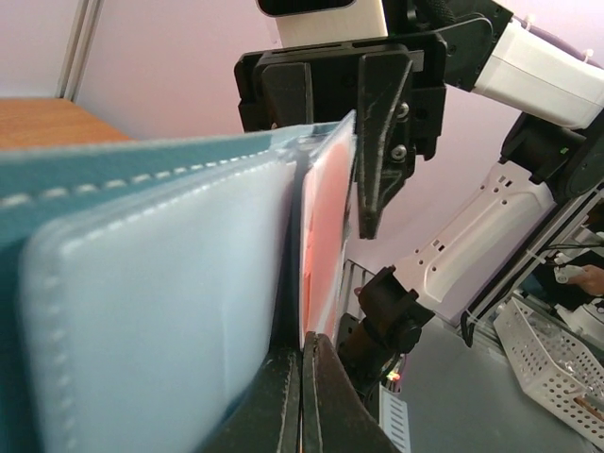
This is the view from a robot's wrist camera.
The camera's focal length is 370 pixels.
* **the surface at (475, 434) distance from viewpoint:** 53.8 cm
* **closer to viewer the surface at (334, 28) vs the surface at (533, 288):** the surface at (334, 28)
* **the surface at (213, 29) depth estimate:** 71.8 cm
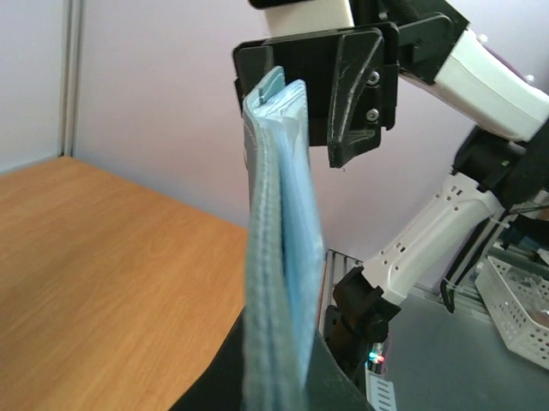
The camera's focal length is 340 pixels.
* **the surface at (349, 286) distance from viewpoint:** 49.3 cm
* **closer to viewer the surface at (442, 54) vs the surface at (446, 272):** the surface at (442, 54)
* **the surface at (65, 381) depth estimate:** 38.3 cm
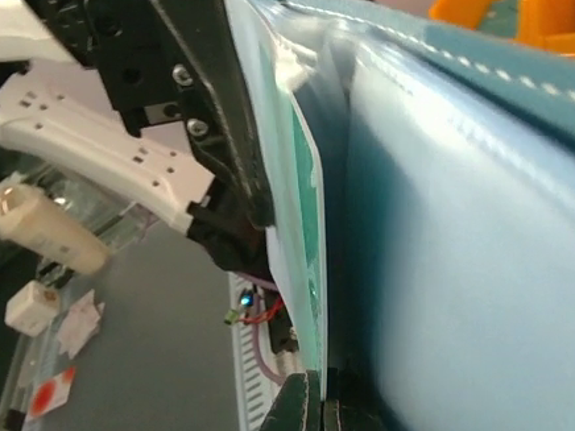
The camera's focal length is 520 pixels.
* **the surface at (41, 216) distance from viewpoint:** 76.5 cm
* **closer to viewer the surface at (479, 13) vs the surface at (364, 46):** the surface at (364, 46)
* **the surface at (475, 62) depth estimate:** 6.2 cm
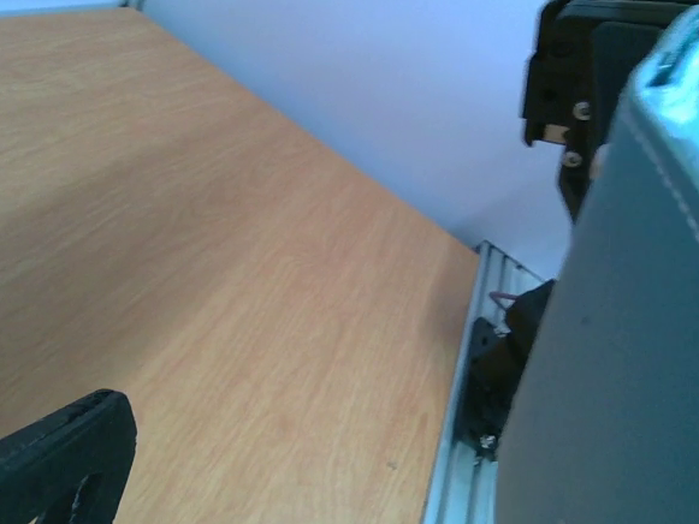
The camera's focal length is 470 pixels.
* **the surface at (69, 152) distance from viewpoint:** 47.9 cm
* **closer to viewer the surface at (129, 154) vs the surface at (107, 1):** the surface at (129, 154)
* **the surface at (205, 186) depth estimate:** 54.8 cm
